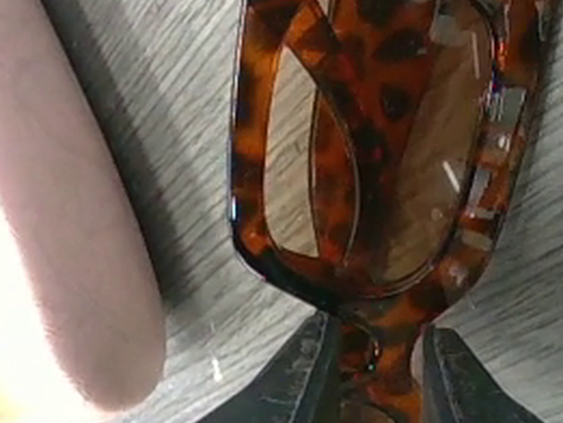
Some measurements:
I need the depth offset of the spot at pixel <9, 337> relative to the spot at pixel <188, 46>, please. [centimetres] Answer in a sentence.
The spot at pixel <9, 337> sits 4.6 cm further back.

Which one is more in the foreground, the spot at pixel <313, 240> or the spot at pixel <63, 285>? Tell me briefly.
Should be the spot at pixel <313, 240>.

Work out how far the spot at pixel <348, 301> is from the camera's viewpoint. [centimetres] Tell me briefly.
Somewhere near 14.0 cm.

